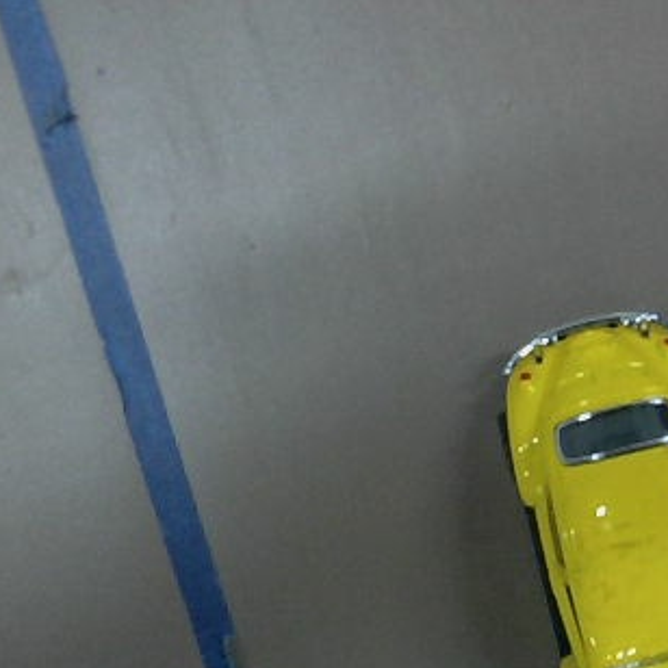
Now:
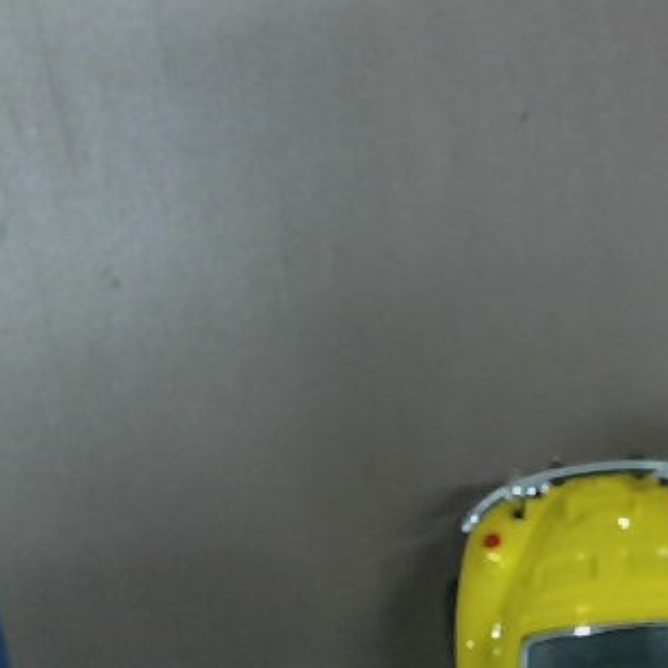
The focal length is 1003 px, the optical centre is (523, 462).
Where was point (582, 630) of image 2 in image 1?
[590, 414]
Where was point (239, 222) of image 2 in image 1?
[330, 196]
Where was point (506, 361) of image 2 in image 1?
[517, 267]
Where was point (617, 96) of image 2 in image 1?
[568, 84]
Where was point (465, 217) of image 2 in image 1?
[479, 175]
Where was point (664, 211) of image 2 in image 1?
[608, 155]
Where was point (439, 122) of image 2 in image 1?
[455, 115]
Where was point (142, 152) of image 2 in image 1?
[261, 158]
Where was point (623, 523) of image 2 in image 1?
[607, 351]
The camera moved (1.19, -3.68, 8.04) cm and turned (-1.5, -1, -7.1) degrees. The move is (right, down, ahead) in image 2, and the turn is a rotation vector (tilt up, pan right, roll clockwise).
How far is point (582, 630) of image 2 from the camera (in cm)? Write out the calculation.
Same point in image 1: (590, 414)
Lens distortion: small
Corrected for the turn = (590, 414) rotated by (1.5, 1, 7.1) degrees = (615, 397)
Parallax in y = 397 - 630 = -233 px
Pixels from centre = 397 - 462 = -65 px
Depth = (focal length * move down - pixels from centre * move ahead) / parallax = (1003 * (-3.68) - (-65) * 8.04) / (-233) = (-3691.04 - (-522.6)) / (-233) = -3168.44 / (-233) = 13.6 cm
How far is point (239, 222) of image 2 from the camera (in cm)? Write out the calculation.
Same point in image 1: (330, 196)
Lens distortion: small
Corrected for the turn = (330, 196) rotated by (1.5, 1, 7.1) degrees = (383, 148)
Parallax in x = 383 - 239 = 144 px
Pixels from centre = 383 - 523 = -140 px
Depth = (focal length * move right - pixels from centre * move ahead) / parallax = (1003 * 1.19 - (-140) * 8.04) / 144 = (1193.57 - (-1125.6)) / 144 = 2319.17 / 144 = 16.1 cm
